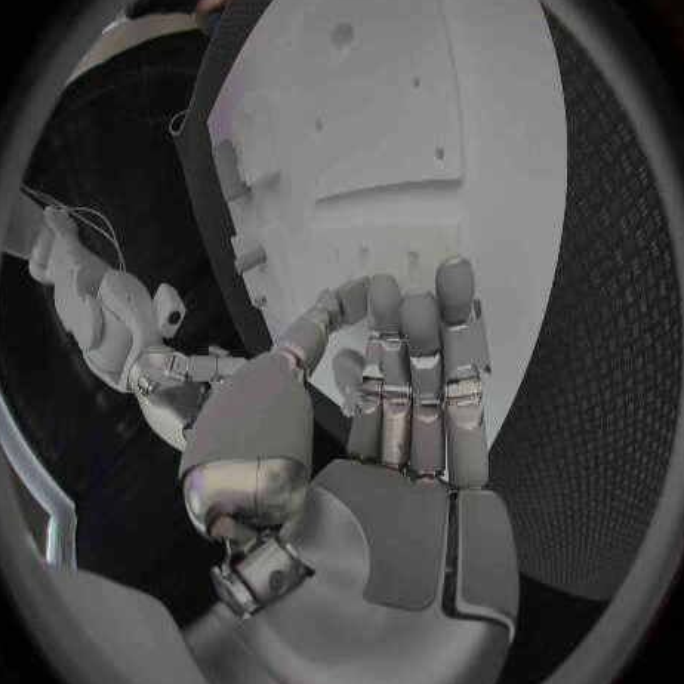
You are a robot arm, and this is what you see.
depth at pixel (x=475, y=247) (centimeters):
9
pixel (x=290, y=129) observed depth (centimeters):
12
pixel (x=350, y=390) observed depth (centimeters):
22
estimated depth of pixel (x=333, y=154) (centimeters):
11
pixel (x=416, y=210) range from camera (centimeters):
10
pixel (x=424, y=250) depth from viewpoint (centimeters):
10
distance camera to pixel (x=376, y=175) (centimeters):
10
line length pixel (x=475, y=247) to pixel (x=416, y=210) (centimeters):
4
